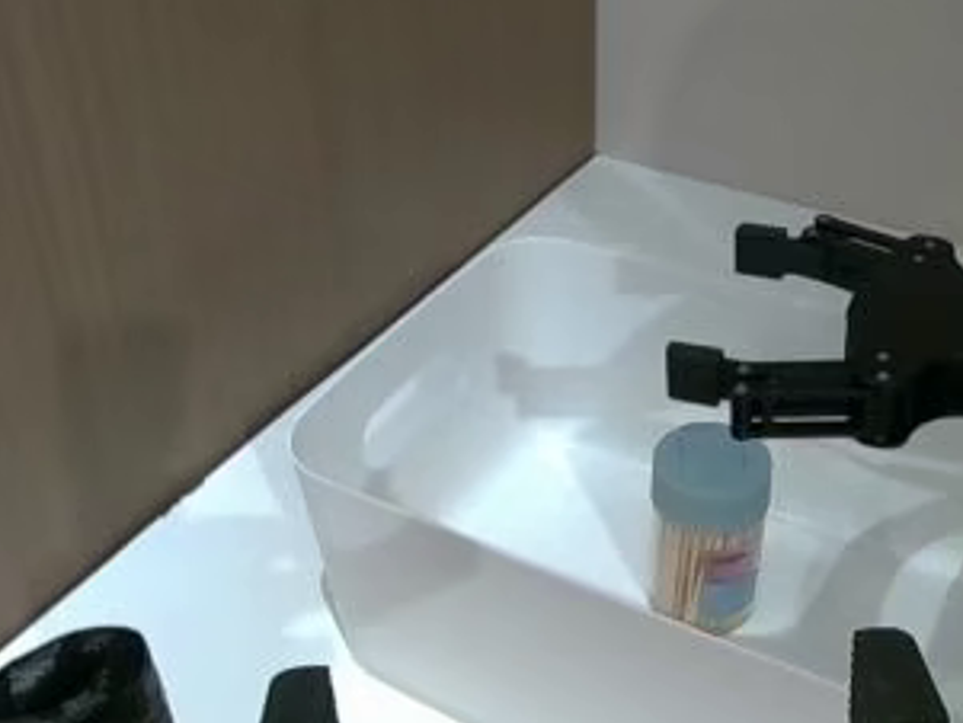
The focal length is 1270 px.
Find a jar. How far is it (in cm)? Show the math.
Location: (715, 529)
Opposite edges: (657, 524), (762, 533)
Size in the image = √((762 - 657)² + (533 - 524)²) = 105 px
Actual size ≈ 4.3 cm
Distance from the camera = focal length · actual size / size in the image = 1270 · 4.3 / 105 = 52.0 cm
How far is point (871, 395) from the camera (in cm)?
38.6
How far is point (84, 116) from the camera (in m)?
0.52
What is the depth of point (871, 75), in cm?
81.1
